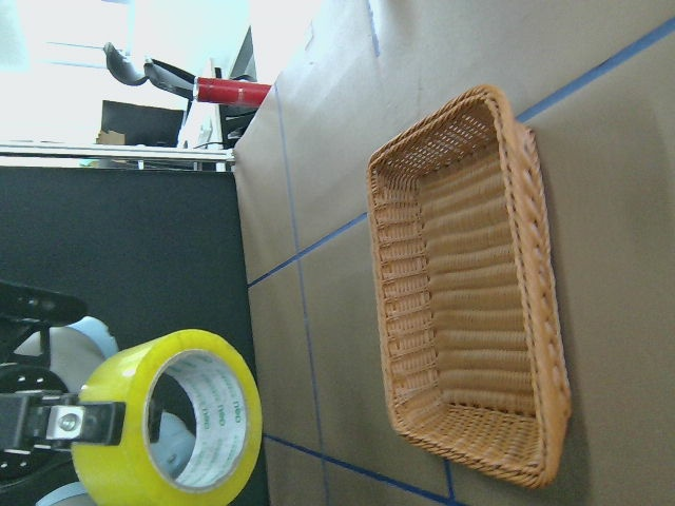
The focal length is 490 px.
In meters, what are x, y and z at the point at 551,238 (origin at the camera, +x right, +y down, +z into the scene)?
(0.196, -0.012, 0.449)

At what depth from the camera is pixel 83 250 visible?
4.049 ft

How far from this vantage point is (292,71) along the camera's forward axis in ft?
3.288

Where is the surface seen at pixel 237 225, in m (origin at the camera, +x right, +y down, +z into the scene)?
(-0.293, -0.077, 1.415)

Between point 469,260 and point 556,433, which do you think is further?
point 469,260

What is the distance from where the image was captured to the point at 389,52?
67.8 centimetres

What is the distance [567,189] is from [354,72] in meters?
0.442

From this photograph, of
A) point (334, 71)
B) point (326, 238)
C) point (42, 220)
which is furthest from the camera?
point (42, 220)

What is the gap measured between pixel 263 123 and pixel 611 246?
0.938 m

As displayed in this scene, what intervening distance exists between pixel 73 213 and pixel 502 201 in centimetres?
112.9

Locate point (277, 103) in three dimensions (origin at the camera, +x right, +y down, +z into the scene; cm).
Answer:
(-13.6, -33.0, 108.9)

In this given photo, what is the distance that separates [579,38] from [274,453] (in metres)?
1.122

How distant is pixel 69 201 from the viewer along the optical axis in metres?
1.244

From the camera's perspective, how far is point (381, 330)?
1.983 ft

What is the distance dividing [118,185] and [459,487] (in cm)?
112.5

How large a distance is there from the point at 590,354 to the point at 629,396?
1.73 inches

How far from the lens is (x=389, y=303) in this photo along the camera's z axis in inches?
23.77

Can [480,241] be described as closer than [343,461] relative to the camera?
Yes

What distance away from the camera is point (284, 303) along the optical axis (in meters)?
1.117

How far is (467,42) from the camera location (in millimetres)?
537

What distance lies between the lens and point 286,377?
1125mm

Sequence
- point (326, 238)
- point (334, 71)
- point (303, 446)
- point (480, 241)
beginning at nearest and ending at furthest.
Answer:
point (480, 241) → point (334, 71) → point (326, 238) → point (303, 446)

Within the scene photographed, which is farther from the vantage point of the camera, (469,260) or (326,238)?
(326,238)
